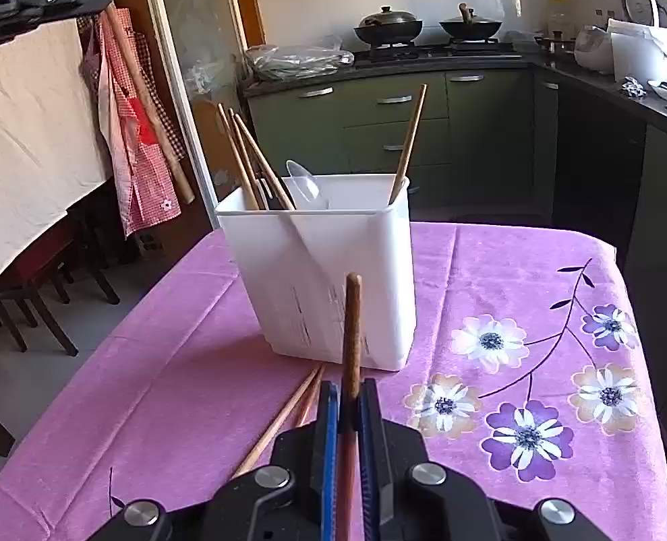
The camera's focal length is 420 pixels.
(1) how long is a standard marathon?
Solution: About 42.2 km
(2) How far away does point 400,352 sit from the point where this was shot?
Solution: 0.338 m.
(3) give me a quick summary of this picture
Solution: A gripper holds a wooden chopstick upright in front of a white container of utensils on a flowered tablecloth, with a kitchen behind.
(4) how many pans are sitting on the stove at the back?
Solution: There are two pans on the stove.
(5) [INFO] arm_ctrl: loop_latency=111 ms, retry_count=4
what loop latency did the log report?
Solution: The log reported a loop latency of 111 ms.
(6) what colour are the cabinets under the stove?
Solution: Dark green
